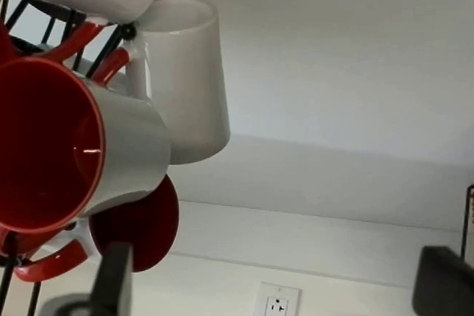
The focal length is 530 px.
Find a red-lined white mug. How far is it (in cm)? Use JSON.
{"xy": [64, 142], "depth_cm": 34.4}
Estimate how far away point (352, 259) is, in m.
0.879
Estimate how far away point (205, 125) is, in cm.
42.6
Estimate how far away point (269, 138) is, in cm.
73.5
